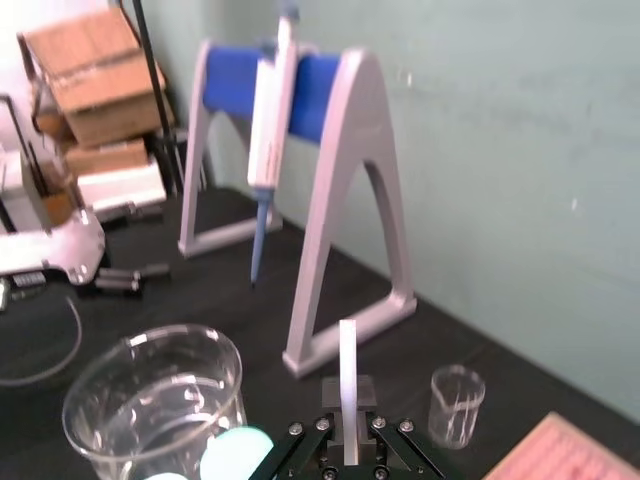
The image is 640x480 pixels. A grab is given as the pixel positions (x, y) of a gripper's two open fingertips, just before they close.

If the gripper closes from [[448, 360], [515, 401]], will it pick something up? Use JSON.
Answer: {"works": false, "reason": "misses"}

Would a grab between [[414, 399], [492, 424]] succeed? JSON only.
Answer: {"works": true}

